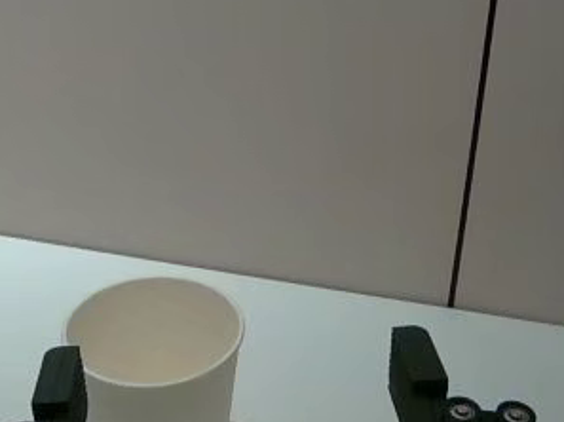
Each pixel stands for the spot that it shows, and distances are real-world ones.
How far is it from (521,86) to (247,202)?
0.21 m

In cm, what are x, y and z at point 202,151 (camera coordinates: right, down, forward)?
(-5.9, -4.5, 55.1)

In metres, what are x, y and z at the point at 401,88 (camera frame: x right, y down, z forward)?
(0.078, -0.081, 0.492)

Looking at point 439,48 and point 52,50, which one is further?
point 52,50

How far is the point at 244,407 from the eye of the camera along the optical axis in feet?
1.55

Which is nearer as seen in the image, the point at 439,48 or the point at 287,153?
the point at 439,48

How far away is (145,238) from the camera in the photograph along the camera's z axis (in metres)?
0.60

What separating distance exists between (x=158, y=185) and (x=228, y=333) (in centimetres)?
22.4

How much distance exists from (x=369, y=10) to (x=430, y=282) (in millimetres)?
204

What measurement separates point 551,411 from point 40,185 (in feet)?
1.33

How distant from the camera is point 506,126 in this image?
489 mm

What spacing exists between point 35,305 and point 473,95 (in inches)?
13.68

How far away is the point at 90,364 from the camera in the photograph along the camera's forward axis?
0.38 meters

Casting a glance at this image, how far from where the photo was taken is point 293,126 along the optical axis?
0.52 m

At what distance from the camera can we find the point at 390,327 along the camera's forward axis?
53.9cm

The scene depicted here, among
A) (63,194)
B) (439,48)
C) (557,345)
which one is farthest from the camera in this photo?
(63,194)

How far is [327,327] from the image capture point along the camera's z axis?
0.54 m

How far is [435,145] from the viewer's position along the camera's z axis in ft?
1.66

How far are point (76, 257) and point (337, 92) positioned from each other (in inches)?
10.17

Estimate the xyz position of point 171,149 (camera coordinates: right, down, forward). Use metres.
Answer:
(-0.083, -0.047, 0.557)

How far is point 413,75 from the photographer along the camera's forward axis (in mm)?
486

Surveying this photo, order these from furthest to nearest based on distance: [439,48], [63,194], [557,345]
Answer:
[63,194] → [557,345] → [439,48]
